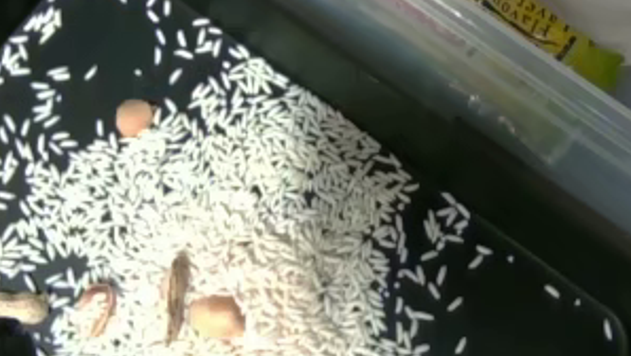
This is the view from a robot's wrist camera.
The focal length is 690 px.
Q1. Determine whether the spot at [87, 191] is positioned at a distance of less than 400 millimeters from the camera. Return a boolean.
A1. true

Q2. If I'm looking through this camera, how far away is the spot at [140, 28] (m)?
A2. 0.253 meters

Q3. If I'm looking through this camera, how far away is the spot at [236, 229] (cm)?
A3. 24.3 centimeters

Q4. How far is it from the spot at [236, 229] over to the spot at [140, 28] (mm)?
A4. 82 millimeters

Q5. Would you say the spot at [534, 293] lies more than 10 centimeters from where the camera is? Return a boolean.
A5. true

